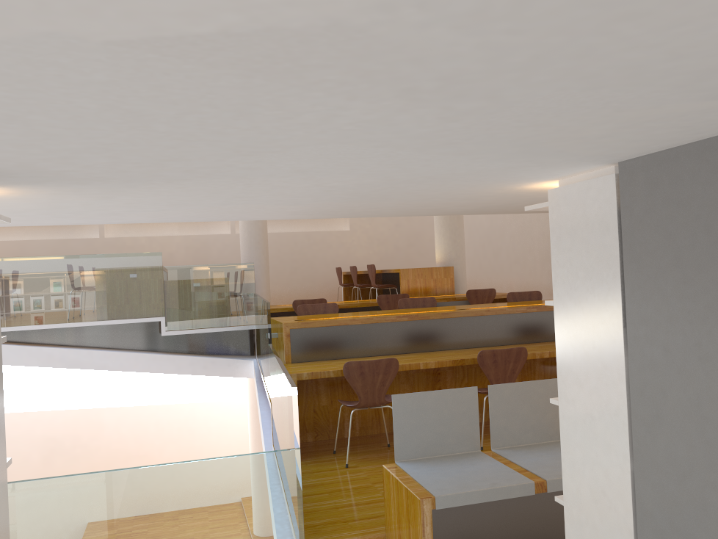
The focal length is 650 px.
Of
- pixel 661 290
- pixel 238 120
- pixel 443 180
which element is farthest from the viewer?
pixel 443 180

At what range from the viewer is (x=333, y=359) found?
5100 mm

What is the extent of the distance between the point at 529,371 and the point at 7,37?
5.25 metres

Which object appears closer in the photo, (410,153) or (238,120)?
(238,120)

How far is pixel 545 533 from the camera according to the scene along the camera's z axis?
3377mm

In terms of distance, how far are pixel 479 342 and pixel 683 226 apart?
392cm

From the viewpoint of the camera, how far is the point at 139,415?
11147mm

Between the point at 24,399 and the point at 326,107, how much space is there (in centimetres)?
1144

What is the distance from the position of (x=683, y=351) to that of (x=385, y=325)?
12.1 feet

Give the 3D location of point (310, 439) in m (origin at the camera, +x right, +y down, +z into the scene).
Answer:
(-0.37, 1.30, 4.99)

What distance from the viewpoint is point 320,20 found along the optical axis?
2.26 feet

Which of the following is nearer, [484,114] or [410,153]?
[484,114]

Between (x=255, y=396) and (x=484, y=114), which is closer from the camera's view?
(x=484, y=114)

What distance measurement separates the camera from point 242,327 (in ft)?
26.2

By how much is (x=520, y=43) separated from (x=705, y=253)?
976 millimetres

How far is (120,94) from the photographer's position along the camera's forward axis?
92 centimetres

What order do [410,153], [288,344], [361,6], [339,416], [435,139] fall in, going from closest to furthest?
[361,6]
[435,139]
[410,153]
[339,416]
[288,344]

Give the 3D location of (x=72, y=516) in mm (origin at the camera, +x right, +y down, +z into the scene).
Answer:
(-1194, 1029, 2710)

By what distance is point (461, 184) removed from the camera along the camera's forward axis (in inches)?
83.6

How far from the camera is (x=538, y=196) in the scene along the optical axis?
2.62 meters

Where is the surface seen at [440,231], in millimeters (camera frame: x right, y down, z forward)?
(1170, -540, 9309)

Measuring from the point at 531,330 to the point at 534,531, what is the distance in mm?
2418

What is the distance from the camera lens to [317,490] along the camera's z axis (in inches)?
152
